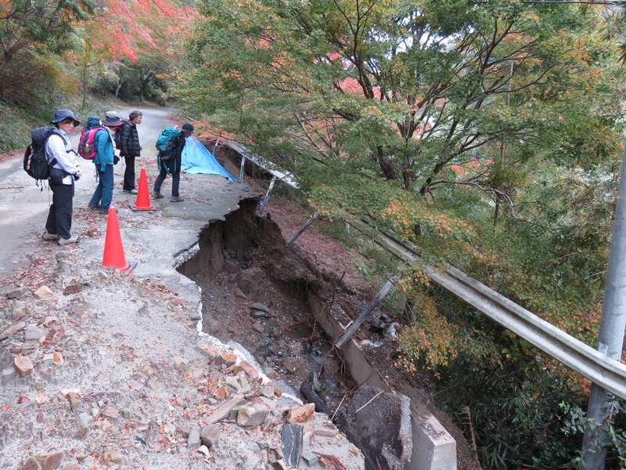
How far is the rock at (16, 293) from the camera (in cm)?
354.9
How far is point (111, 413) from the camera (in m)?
2.373
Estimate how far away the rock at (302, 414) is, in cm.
277.0
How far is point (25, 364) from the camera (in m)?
2.516
